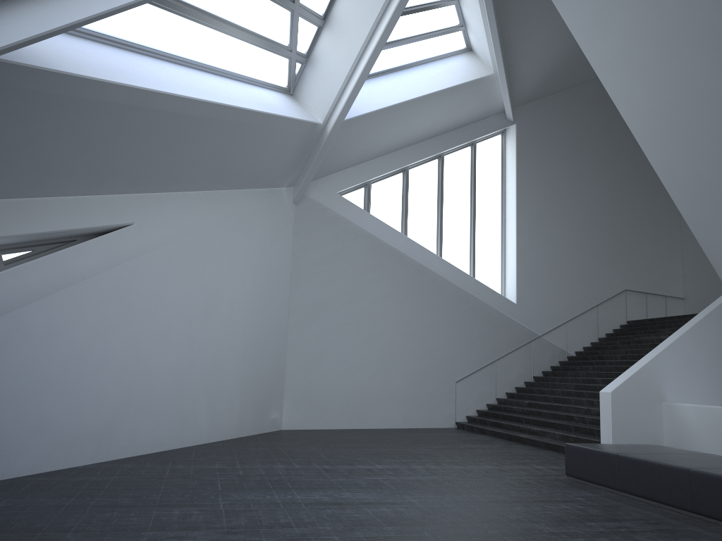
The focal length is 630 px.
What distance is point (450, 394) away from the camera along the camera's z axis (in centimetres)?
1762

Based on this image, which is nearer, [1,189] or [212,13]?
[1,189]

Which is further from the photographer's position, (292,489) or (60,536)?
(292,489)

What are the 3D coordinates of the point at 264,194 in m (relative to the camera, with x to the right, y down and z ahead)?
(-2.22, -1.73, 14.29)

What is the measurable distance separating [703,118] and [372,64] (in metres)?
6.32

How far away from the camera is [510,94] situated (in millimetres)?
18618

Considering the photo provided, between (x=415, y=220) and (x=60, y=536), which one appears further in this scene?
(x=415, y=220)

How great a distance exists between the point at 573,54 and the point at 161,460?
17.1 m

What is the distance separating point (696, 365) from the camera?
13342 mm

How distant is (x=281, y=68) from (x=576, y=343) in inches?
516

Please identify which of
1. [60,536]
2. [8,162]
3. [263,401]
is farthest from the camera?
[263,401]

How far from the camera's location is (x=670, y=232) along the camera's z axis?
23719mm

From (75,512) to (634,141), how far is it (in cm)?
2274

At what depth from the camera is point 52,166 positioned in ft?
26.8

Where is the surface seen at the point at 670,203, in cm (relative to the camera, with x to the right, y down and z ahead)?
(1184, -258, 2394)

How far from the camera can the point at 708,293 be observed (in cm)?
2254

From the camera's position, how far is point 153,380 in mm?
10259

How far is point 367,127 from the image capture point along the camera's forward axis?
51.5ft

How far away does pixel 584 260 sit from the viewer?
69.2 ft

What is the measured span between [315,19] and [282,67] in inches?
48.0

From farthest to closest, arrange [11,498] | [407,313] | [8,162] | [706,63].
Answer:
[407,313]
[706,63]
[8,162]
[11,498]

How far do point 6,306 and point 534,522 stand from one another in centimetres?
653

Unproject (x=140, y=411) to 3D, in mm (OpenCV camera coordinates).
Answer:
(-3502, 2236, 9939)
